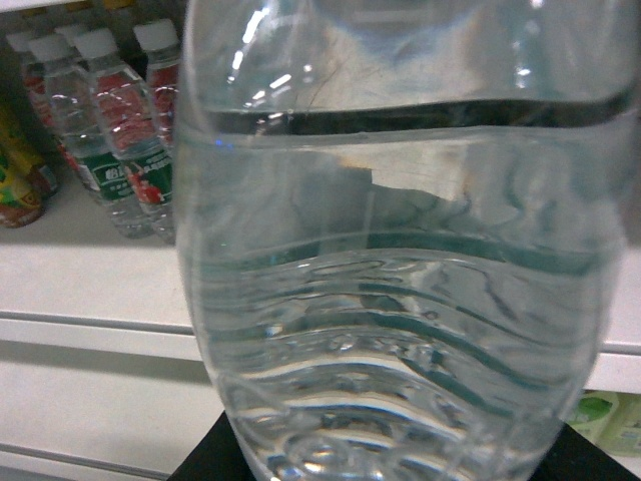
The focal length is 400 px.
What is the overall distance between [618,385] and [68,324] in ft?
1.62

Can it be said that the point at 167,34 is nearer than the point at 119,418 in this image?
Yes

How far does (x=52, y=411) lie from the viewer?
0.63 m

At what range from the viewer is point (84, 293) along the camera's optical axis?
1.420ft

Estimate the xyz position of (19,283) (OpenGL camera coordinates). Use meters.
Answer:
(-0.364, -0.037, -0.464)

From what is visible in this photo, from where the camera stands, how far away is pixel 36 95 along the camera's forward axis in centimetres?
46.9

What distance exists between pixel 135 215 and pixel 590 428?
56.9 cm

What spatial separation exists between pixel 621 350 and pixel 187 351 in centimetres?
35.8

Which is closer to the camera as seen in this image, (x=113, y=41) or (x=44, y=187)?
(x=113, y=41)

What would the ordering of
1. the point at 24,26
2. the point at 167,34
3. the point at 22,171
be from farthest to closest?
the point at 22,171
the point at 24,26
the point at 167,34

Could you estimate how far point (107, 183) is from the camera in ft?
1.45

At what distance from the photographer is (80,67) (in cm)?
39.3

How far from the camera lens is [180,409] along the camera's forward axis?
0.59 m

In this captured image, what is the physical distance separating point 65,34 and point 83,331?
0.955ft

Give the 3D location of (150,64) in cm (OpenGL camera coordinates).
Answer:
(-15.8, 16.5, -34.8)

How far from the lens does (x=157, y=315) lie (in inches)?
15.44

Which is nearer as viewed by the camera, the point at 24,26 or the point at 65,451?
the point at 24,26

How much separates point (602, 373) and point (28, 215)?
0.69m

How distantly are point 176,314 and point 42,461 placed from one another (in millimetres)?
409

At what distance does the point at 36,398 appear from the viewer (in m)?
0.65

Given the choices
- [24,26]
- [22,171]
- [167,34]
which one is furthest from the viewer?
[22,171]

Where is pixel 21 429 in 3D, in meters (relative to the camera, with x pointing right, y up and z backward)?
(-0.476, -0.275, -0.613)

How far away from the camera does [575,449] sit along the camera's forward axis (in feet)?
0.23
